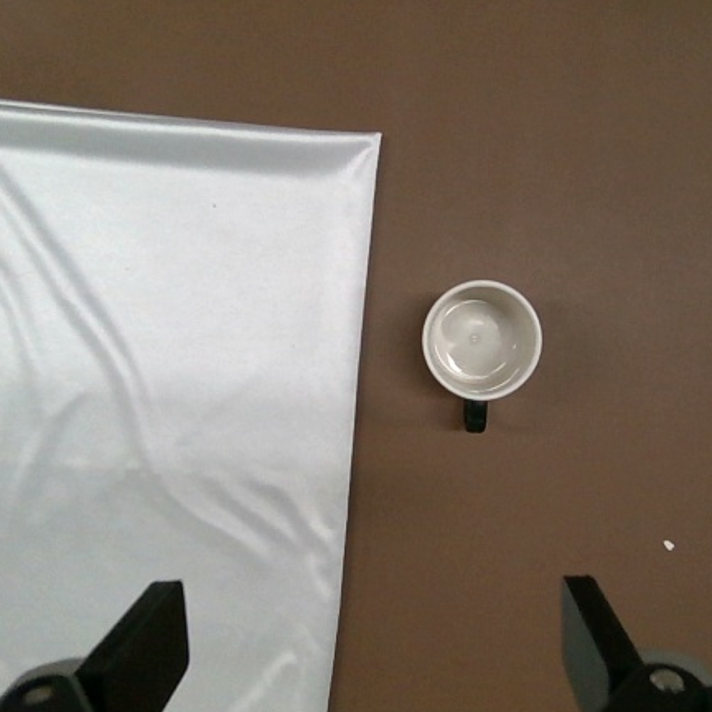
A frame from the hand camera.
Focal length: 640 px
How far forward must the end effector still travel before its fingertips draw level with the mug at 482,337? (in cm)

42.6 cm

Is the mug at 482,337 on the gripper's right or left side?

Right

